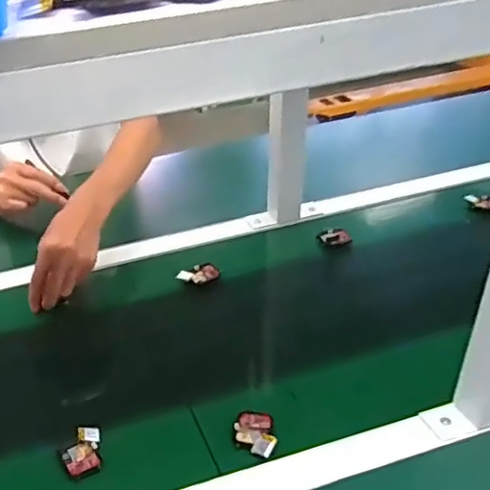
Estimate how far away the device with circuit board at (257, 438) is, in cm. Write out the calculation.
Opposite edges: (260, 412), (260, 459)
Real size ≈ 4.8 cm
Apparent size = 459 − 412 = 47 px
Focal length ≈ 610 px
Distance = focal length × real size / apparent size = 610 × 4.8 / 47 = 62.3 cm
